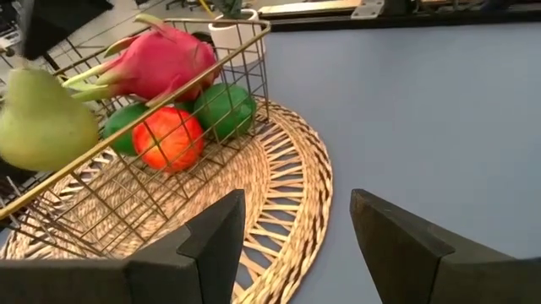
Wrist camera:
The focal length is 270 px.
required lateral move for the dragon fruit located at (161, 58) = Left
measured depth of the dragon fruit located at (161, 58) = 11.8in
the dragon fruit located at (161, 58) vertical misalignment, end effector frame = Up by 2.1in
